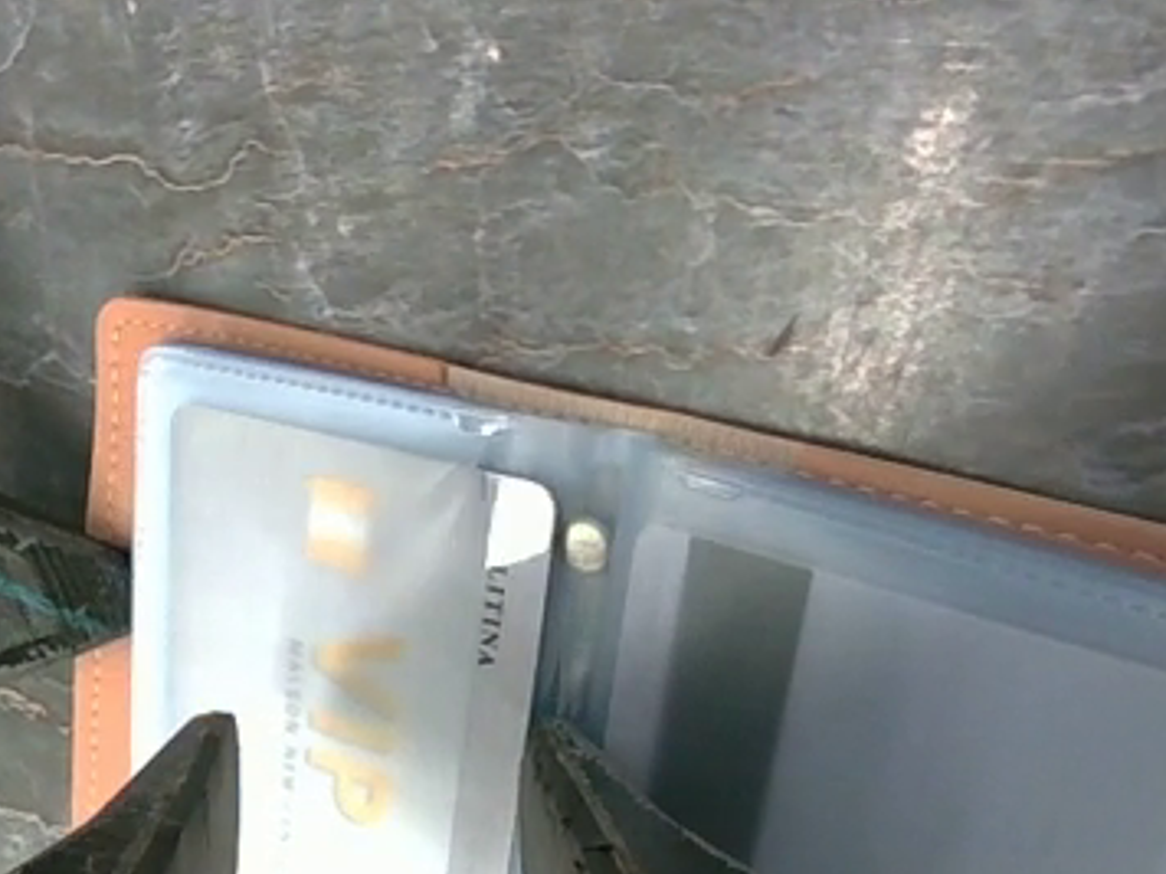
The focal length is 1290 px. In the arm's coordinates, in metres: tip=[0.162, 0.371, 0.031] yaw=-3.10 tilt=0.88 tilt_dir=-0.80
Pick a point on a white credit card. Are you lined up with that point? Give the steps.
White credit card: pixel (352, 695)
Spot straight below the gripper: (425, 724)
Error right in the image ≈ -0.011 m
Error up in the image ≈ 0.001 m
Image right, in the arm's axes = (cos(yaw), sin(yaw)) = (cos(-3.10), sin(-3.10)) = (-0.999, -0.042)
Image up, in the arm's axes = (-sin(yaw), cos(yaw)) = (0.042, -0.999)
Move = error right × image right + error up × image up = -0.011 × (-0.999, -0.042) + 0.001 × (0.042, -0.999) = (0.011, -0.001) m
Target = tip + move = (0.162, 0.371) + (0.011, -0.001) = (0.173, 0.370) m
Length of the move = √(0.011² + (-0.001)²) = 0.011 m
Lined up (within 0.02 m)? 0.011 < 0.02, so yes
